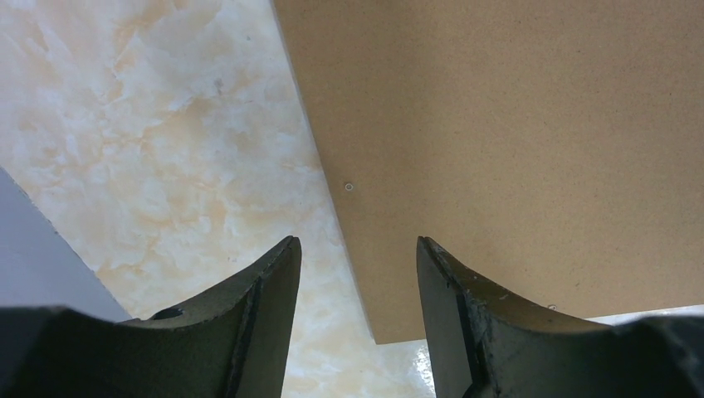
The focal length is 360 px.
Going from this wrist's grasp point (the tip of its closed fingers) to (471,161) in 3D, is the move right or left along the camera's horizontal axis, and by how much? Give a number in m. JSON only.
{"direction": "right", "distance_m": 0.062}

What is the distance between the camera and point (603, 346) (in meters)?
0.041

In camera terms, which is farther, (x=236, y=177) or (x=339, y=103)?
(x=236, y=177)

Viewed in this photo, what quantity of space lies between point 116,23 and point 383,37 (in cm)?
14.2

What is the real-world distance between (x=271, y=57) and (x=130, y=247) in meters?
0.164

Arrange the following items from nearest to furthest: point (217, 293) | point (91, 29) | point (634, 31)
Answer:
point (217, 293), point (634, 31), point (91, 29)

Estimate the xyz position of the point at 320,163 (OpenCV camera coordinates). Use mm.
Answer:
(-22, -20, 207)

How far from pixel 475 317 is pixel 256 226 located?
0.177m

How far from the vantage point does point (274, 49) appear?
0.186 m

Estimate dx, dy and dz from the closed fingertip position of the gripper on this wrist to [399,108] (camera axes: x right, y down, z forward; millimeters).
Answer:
(22, -67, 40)

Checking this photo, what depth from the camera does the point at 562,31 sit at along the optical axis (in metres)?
0.168

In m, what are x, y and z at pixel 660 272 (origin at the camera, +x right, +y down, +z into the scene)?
(0.179, 0.043, 0.209)

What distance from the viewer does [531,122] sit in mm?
185

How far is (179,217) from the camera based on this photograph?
0.231 metres

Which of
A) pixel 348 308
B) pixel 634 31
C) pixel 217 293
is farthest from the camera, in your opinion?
pixel 348 308

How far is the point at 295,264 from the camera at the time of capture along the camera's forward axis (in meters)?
0.135

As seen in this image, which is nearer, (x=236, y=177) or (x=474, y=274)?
(x=474, y=274)

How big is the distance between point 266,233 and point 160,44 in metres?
0.121

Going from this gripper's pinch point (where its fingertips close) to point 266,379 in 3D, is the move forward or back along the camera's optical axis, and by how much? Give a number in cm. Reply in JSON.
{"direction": "back", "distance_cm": 5.6}

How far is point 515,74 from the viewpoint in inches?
6.97

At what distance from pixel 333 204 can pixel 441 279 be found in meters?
0.121

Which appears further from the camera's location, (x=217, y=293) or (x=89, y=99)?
(x=89, y=99)

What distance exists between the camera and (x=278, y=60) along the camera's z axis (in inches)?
7.37

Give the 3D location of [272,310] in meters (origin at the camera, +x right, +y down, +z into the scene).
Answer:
(-0.024, 0.031, 0.099)

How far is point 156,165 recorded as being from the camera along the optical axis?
21.8 cm

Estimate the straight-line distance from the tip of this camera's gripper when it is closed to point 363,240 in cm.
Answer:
7.2

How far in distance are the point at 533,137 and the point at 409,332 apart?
0.148 meters
